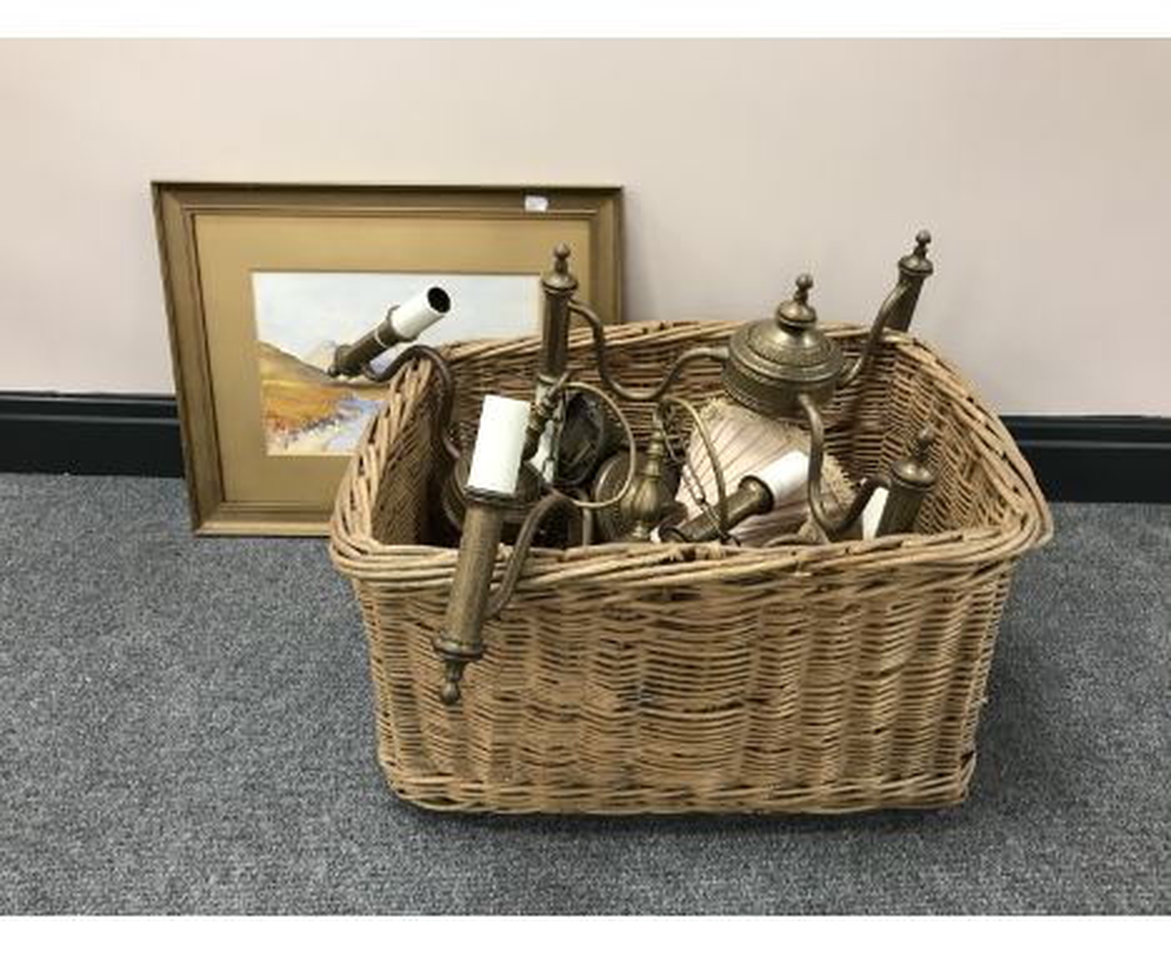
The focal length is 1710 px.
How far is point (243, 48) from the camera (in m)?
1.512
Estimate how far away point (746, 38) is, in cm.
149.3
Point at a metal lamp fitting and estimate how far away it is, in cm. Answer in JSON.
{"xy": [909, 486], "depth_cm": 119.2}
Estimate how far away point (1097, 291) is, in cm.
163.2
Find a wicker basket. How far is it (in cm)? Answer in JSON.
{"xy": [696, 619], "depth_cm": 119.4}
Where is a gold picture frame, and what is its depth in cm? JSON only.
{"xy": [334, 249], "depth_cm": 157.8}
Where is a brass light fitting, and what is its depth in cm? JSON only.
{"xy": [646, 484], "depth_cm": 132.9}
